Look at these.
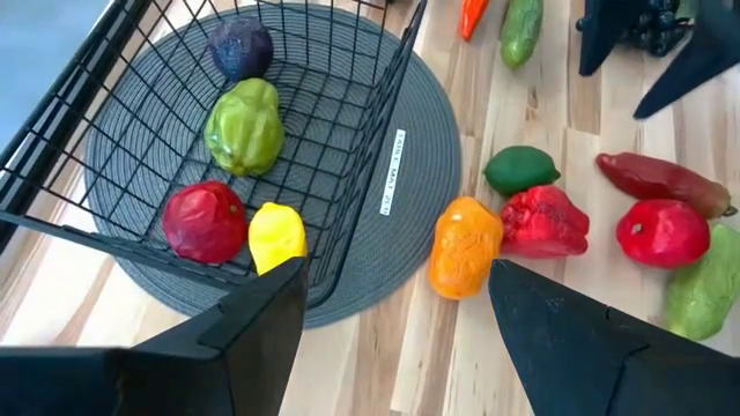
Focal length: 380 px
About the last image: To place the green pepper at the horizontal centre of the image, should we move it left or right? right
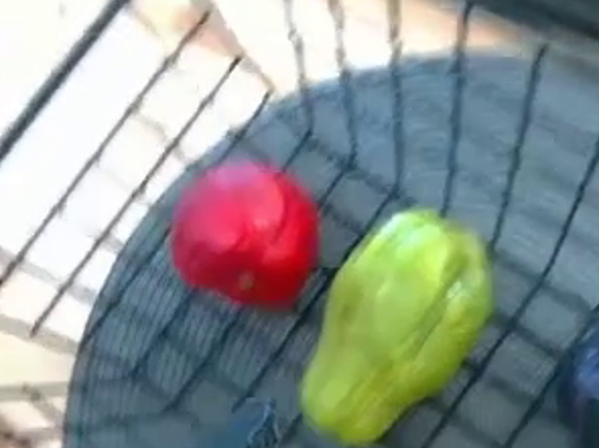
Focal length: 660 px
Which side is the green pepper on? right
